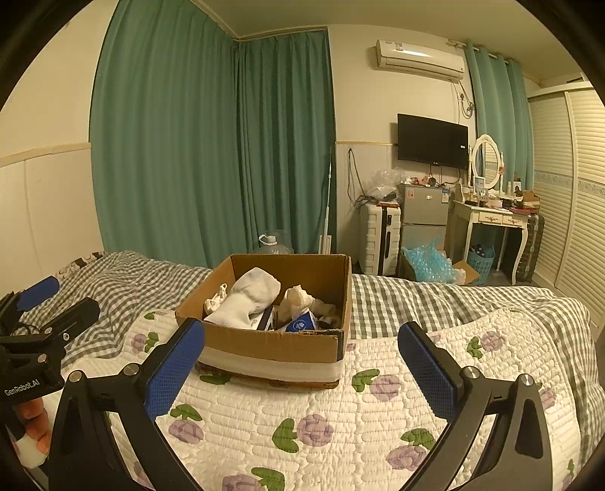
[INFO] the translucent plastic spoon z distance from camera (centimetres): translucent plastic spoon not found
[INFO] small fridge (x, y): (423,215)
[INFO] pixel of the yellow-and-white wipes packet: no yellow-and-white wipes packet in view
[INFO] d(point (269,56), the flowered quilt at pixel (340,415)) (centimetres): 264.5
